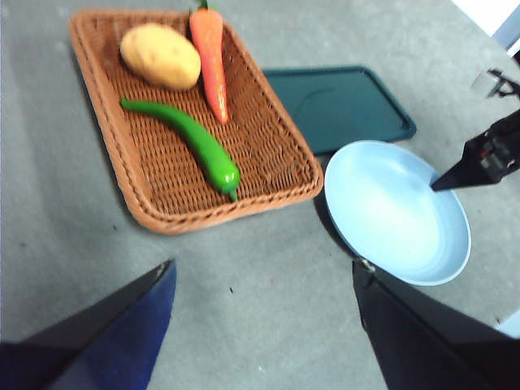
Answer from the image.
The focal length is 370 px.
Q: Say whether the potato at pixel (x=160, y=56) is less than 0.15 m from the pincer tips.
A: Nope
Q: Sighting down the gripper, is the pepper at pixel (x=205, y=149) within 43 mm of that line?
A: Nope
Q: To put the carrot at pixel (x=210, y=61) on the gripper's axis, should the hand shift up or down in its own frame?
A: Up
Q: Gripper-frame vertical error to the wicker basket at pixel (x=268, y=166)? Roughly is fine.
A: 4 cm down
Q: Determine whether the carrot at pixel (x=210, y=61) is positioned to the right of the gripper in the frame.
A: Nope
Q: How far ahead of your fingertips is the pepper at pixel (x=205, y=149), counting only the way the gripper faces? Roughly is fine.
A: 26 cm
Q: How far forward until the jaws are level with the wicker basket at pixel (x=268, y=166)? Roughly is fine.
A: 29 cm
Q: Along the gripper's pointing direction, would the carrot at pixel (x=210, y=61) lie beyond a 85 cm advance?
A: Nope
